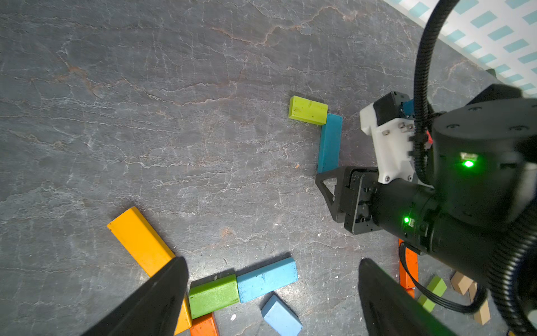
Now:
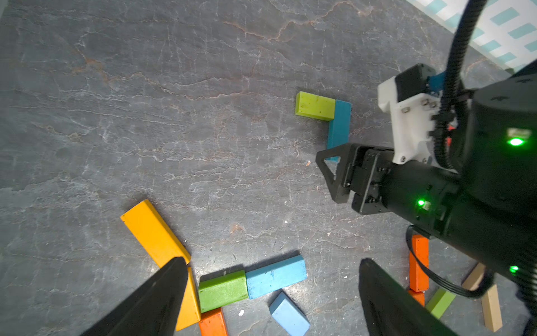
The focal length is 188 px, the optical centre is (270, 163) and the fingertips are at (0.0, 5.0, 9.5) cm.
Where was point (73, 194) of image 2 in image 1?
[58, 204]
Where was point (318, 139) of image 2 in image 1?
[306, 141]
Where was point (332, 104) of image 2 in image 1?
[324, 109]
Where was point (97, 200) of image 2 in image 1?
[83, 208]
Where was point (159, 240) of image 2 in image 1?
[147, 247]
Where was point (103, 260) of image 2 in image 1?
[90, 270]
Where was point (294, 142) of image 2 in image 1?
[283, 145]
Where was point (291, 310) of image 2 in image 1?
[283, 312]
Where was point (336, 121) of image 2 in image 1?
[328, 127]
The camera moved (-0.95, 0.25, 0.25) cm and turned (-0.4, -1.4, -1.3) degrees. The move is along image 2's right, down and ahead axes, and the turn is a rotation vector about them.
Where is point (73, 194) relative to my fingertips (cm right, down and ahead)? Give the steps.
Same point in image 1: (58, 204)
Lens distortion: small
Without the rotation = (58, 204) rotated by (0.4, 1.4, 1.3) degrees = (68, 197)
Disparity in x = 68 − 73 = -5 px, too small to triangulate
Depth by eye ≈ 21.4 cm
Right of the camera ≈ -22.6 cm
Down from the camera ≈ 3.4 cm
Offset = (right, down, depth) − fingertips = (-22.6, 3.4, 21.4) − (0.0, 5.0, 9.5) = (-22.6, -1.6, 11.9) cm
Would the fingertips close on that exact spot? no
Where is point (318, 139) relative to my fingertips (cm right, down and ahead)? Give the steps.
Same point in image 1: (306, 141)
Lens distortion: small
Without the rotation = (306, 141) rotated by (0.4, 1.4, 1.3) degrees = (311, 140)
Disparity in x = 311 − 318 = -7 px, too small to triangulate
Depth by eye ≈ 29.8 cm
Right of the camera ≈ 7.5 cm
Down from the camera ≈ -3.5 cm
Offset = (right, down, depth) − fingertips = (7.5, -3.5, 29.8) − (0.0, 5.0, 9.5) = (7.5, -8.5, 20.3) cm
Would the fingertips close on that exact spot? no
